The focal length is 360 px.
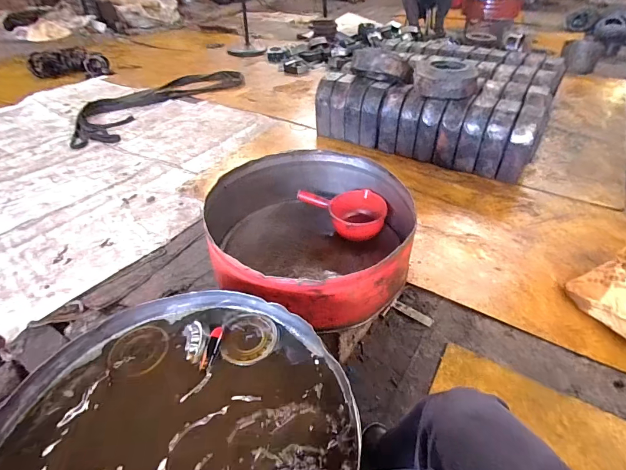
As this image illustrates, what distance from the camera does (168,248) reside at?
1.322 m

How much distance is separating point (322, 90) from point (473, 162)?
789mm

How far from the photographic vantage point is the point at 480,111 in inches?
58.51

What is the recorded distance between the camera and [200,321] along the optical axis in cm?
71.9

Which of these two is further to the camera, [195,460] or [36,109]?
[36,109]

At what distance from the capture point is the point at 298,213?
3.793 feet

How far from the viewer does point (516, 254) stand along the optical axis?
4.120ft

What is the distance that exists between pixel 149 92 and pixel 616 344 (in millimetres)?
2642

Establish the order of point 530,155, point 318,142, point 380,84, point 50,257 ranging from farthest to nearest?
point 318,142 > point 380,84 > point 530,155 > point 50,257

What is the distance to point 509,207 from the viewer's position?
1.432 m

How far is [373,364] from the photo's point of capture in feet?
3.189

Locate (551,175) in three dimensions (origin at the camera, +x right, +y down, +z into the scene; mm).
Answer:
(1059, -263, 1599)

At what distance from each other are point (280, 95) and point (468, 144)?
1.234 m

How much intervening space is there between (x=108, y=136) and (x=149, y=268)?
1.081 metres

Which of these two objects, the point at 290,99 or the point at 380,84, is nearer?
the point at 380,84

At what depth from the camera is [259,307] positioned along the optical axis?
2.420 ft

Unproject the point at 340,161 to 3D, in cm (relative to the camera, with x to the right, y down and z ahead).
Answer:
(8.5, -22.9, 112.4)

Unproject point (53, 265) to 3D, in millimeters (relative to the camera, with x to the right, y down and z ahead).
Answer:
(-939, 109, 1301)

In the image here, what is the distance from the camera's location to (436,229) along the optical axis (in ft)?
4.487

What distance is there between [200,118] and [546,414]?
202.1cm

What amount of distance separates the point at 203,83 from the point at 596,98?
2.438 m

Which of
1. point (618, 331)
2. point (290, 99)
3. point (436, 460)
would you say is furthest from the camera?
point (290, 99)

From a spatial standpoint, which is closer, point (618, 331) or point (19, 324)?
point (618, 331)
